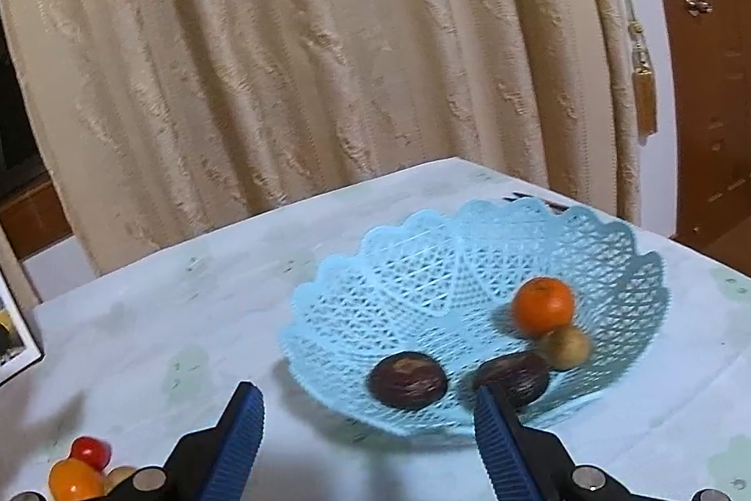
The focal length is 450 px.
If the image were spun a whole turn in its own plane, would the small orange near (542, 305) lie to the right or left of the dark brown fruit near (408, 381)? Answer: right
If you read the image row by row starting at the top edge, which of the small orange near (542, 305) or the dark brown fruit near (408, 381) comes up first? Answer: the small orange
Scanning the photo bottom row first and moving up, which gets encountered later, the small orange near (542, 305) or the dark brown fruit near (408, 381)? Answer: the small orange
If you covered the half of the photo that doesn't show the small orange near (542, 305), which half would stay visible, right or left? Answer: right
